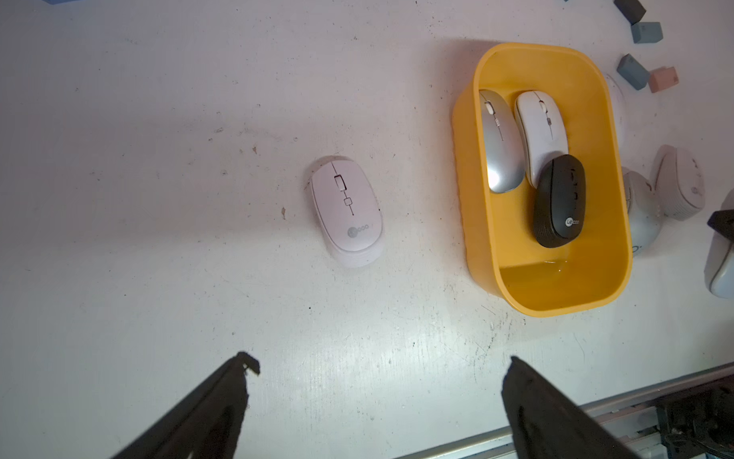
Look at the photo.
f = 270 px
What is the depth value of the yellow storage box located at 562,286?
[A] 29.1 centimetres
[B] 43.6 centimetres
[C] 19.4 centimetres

[A] 29.1 centimetres

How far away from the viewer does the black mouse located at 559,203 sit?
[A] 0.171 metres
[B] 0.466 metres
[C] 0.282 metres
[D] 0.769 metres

[C] 0.282 metres

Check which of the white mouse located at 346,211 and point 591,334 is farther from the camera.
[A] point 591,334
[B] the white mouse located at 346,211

[A] point 591,334

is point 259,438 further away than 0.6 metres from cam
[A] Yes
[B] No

[B] No

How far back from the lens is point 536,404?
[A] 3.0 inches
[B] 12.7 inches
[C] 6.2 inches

[A] 3.0 inches

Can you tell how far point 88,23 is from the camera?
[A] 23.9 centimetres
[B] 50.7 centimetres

[A] 23.9 centimetres

